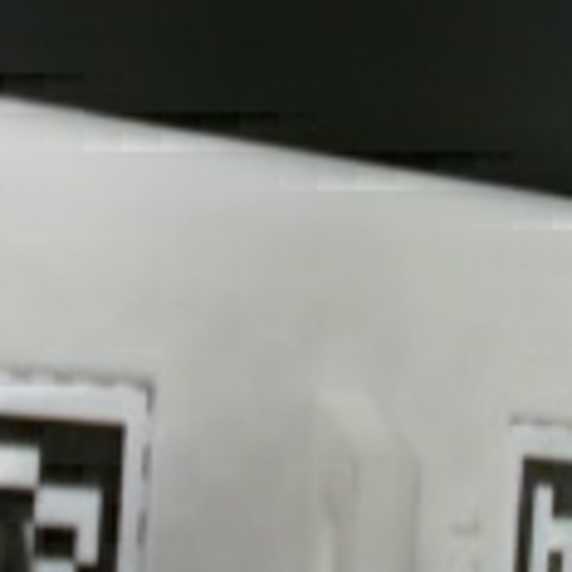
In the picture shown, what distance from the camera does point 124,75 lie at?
0.103 m

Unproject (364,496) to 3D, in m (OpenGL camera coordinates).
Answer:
(0.009, -0.013, -0.088)

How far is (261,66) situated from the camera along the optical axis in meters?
0.107

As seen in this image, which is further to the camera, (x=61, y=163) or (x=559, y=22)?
(x=559, y=22)

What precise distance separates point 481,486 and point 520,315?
0.048ft

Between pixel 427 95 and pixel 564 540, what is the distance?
41 millimetres

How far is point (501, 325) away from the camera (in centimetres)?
10.9

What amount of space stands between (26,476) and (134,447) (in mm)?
13

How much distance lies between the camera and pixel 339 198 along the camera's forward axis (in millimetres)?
103

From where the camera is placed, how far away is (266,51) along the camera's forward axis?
0.107 m

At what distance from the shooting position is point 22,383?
0.314 ft

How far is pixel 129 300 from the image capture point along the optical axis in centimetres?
9.8

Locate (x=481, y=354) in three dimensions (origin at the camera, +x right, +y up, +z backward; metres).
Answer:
(0.027, -0.005, -0.109)

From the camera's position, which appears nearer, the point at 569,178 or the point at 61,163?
the point at 61,163

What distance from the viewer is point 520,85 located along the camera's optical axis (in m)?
0.116

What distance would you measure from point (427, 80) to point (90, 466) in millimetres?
56

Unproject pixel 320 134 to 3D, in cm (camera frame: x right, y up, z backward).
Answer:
(0.5, 1.2, -11.0)

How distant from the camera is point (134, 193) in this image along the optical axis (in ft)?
0.317

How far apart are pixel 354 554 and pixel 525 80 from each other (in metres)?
0.052
